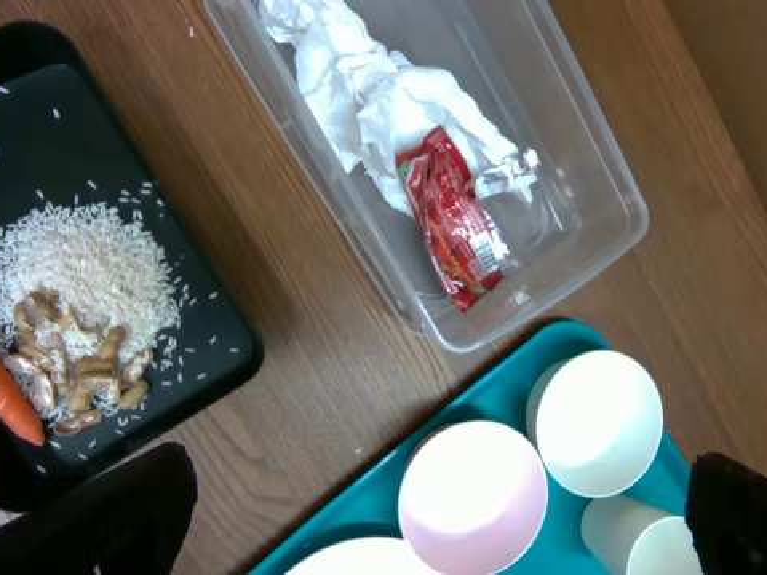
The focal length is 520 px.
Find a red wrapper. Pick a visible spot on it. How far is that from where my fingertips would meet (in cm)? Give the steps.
Where the fingertips would meet: pixel (437, 472), depth ≈ 9.5 cm
Red wrapper: pixel (464, 241), depth ≈ 41.0 cm
Forward = object depth - fingertip depth = 41.0 - 9.5 = 31.5 cm
Right of the fingertips ≈ 1.8 cm
Down from the fingertips ≈ -7.1 cm
Total distance = √(forward² + right² + down²) = √(31.5² + 1.8² + (-7.1)²) = 32.3 cm
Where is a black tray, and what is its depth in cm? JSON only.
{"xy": [66, 154], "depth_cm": 35.8}
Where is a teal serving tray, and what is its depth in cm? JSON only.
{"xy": [361, 513], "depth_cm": 41.4}
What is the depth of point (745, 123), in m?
0.512
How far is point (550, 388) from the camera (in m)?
0.414
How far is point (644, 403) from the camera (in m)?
0.445
